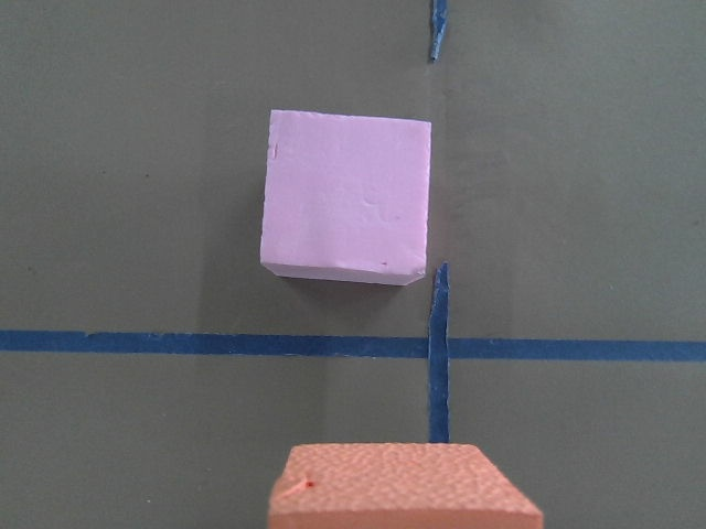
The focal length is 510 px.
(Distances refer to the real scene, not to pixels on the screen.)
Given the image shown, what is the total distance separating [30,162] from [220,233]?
0.10m

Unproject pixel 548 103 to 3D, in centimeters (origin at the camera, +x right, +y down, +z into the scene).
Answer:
(10.0, -8.4, 26.3)

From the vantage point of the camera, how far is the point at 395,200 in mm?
194

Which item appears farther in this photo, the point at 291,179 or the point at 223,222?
the point at 223,222

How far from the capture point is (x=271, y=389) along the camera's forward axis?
0.789ft

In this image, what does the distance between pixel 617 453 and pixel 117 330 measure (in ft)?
0.80

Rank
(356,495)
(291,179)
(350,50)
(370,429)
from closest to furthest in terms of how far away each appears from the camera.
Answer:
(356,495), (291,179), (370,429), (350,50)

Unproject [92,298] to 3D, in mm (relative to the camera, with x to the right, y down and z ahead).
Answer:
(-123, 14, 241)

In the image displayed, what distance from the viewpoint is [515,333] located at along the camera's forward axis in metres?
0.25

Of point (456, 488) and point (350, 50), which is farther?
point (350, 50)

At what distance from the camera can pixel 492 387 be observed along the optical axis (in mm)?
245

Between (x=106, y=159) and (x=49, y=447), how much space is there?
0.14m

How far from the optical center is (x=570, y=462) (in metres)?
0.24

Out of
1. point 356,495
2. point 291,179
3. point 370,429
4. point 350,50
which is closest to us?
point 356,495

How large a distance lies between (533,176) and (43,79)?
0.25 meters

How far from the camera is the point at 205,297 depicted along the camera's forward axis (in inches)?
9.60

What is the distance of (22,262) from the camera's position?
0.792 feet

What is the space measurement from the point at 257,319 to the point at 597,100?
0.672 ft

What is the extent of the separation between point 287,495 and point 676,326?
23.3 centimetres

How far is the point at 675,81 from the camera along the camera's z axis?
0.27m

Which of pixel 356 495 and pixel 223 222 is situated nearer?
pixel 356 495

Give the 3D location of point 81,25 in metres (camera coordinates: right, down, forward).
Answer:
(-0.136, -0.121, 0.256)

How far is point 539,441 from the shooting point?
24.3cm
